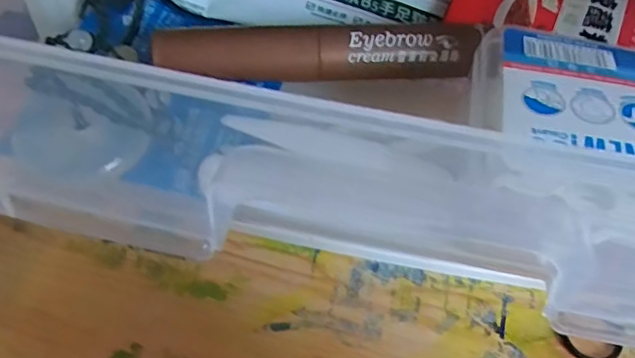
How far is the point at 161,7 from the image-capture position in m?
0.164

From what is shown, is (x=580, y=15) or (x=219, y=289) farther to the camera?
(x=219, y=289)

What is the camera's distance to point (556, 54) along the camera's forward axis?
12.4cm

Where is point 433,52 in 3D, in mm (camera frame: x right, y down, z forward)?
(30, -32, 142)

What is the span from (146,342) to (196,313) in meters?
0.018

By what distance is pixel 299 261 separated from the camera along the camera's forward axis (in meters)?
0.203

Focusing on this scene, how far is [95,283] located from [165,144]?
0.090 m

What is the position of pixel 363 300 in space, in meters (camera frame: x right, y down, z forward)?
(0.016, 0.043, 0.194)

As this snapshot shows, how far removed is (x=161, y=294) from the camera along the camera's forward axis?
191mm

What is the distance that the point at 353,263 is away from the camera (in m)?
0.203

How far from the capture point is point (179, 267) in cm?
19.8

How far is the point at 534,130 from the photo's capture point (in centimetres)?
11.0

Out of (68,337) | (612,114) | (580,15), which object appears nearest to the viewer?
(612,114)

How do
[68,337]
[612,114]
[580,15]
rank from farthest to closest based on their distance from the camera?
[68,337] > [580,15] > [612,114]

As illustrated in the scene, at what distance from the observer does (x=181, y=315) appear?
18.8 centimetres

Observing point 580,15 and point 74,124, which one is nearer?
point 74,124

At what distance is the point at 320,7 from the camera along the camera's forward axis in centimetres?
16.1

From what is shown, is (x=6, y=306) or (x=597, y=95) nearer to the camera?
(x=597, y=95)

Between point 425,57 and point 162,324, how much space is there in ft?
0.396

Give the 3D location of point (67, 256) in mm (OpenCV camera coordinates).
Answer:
(-91, 28, 202)

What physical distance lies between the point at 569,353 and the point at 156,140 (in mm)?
151

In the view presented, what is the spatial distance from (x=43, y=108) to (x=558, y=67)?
0.385 feet

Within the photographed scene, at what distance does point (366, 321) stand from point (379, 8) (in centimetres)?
10.2
